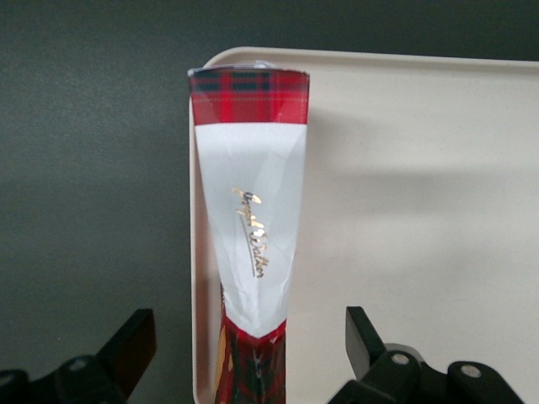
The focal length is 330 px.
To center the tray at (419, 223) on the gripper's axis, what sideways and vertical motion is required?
Right: 11.5 centimetres, up: 3.0 centimetres.

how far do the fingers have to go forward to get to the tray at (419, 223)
6.8 centimetres.

